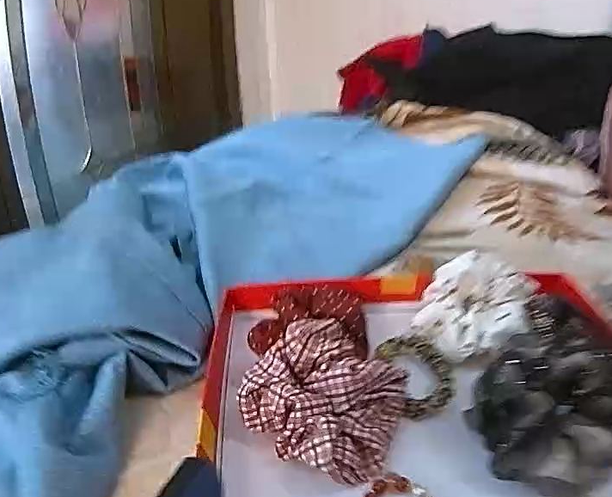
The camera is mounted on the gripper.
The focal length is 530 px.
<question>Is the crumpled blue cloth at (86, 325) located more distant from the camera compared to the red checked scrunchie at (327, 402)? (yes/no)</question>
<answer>yes</answer>
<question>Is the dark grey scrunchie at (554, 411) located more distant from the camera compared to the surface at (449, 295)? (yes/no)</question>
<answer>no</answer>
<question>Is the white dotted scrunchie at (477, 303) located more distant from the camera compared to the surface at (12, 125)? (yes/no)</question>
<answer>no</answer>
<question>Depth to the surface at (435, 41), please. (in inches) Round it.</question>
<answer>Maybe 35 inches.</answer>
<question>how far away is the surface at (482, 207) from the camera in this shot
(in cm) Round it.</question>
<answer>Its depth is about 57 centimetres.</answer>
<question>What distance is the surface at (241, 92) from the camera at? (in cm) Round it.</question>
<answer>Roughly 126 centimetres.</answer>
